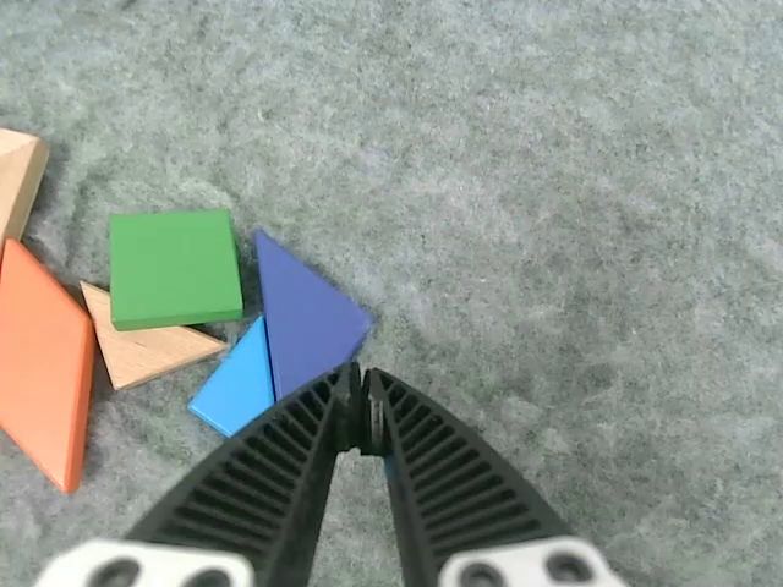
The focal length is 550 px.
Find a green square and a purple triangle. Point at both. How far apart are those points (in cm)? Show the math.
Green square: at (175, 272), depth ≈ 16.2 cm
Purple triangle: at (316, 329), depth ≈ 17.1 cm
Gap in the image plane ≈ 4.3 cm
Depth gap = 17.1 - 16.2 = 0.9 cm
Total distance = sqrt(gap in the image plane^2 + depth gap^2) = sqrt(4.3^2 + 0.9^2) = 4.4 cm
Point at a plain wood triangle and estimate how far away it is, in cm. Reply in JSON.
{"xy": [137, 355], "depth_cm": 16.1}
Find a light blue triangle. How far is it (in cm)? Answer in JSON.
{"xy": [235, 396], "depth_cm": 16.1}
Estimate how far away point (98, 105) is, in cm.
18.4
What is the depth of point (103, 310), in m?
0.161
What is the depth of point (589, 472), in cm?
18.1
